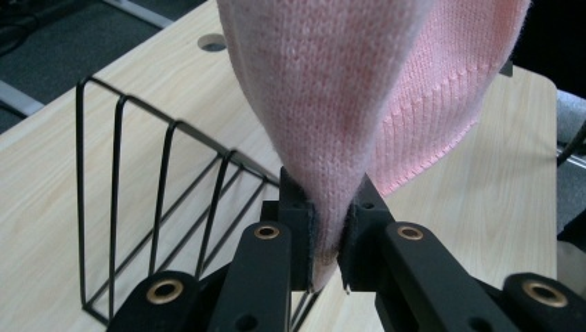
Give the pixel coordinates of the knit. (332,139)
